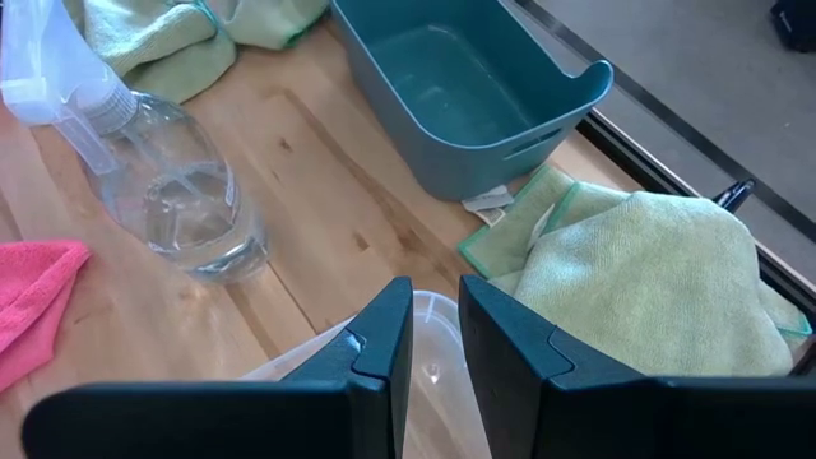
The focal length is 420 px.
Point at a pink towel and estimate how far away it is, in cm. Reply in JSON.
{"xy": [41, 265], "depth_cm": 37.2}
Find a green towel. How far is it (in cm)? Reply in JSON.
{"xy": [630, 265], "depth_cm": 32.0}
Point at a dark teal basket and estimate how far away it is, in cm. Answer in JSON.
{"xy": [477, 102], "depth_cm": 47.9}
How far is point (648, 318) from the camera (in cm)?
32.3
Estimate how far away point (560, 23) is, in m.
1.813
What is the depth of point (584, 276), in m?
0.316
